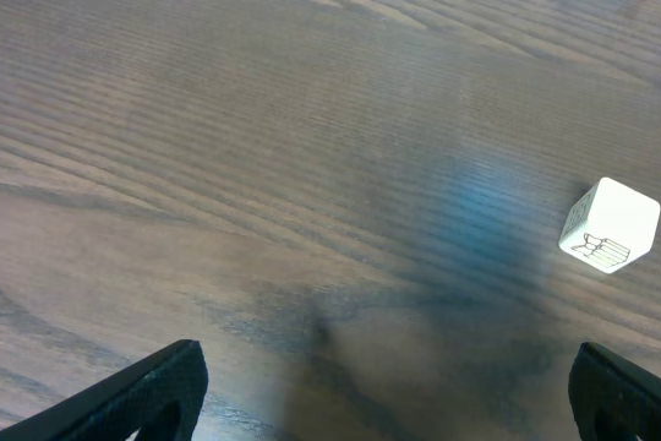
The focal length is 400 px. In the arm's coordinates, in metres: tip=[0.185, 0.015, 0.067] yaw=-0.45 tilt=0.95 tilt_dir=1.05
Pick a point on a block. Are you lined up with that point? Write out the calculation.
Block: pixel (608, 232)
Where the gripper would land if it went straight down: (362, 391)
Error right in the picture ≈ 0.109 m
Error up in the picture ≈ 0.067 m
Picture right, in the arm's axes = (cos(yaw), sin(yaw)) = (cos(-0.45), sin(-0.45)) = (0.900, -0.435)
Picture up, in the arm's axes = (-sin(yaw), cos(yaw)) = (0.435, 0.900)
Move = error right * picture right + error up * picture up = 0.109 * (0.900, -0.435) + 0.067 * (0.435, 0.900) = (0.127, 0.013) m
Target = tip + move = (0.185, 0.015) + (0.127, 0.013) = (0.312, 0.028) m
Length of the move = sqrt(0.127^2 + 0.013^2) = 0.128 m
Lined up (within 0.02 m)? 0.128 >= 0.02, so no
